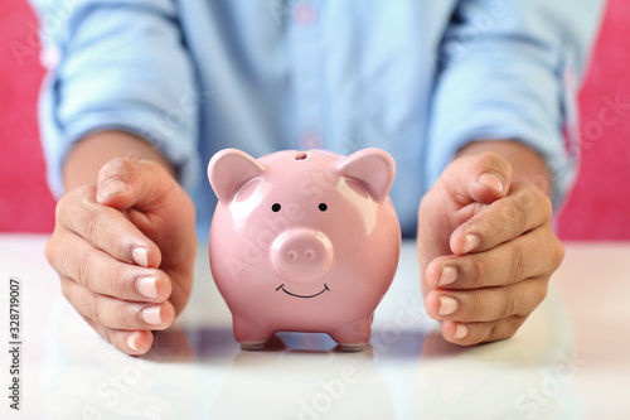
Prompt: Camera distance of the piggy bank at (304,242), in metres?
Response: 0.54 metres.

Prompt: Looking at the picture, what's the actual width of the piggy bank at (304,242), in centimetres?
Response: 10 centimetres.

